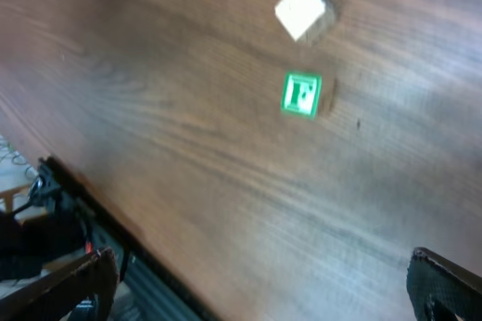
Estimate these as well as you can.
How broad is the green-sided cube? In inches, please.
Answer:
~1.1 inches
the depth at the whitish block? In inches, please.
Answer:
~8.4 inches
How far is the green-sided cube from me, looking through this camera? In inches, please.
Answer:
~8.7 inches
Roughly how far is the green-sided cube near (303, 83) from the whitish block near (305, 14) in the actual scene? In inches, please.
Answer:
~1.9 inches
